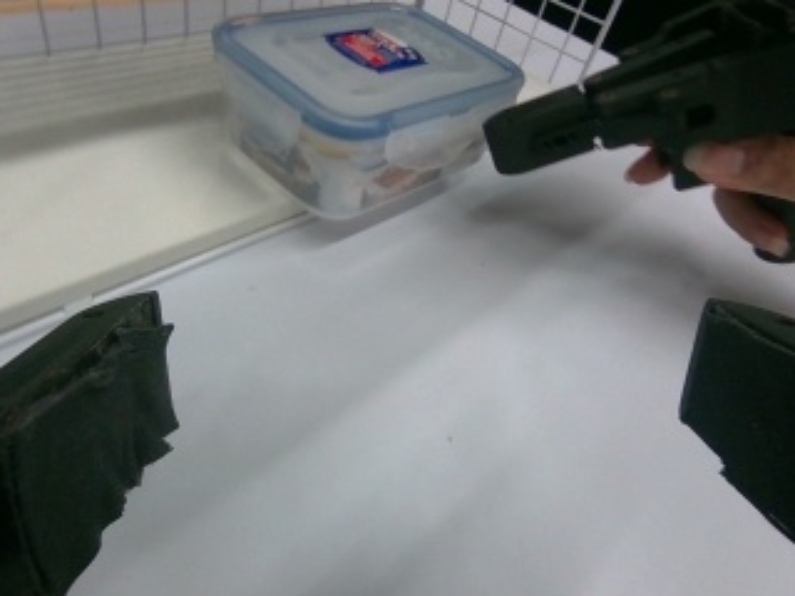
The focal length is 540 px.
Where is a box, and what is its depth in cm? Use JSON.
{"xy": [366, 90], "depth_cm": 20.6}
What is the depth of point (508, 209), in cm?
28.8
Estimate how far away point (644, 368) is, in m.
0.225
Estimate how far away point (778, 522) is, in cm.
7.5
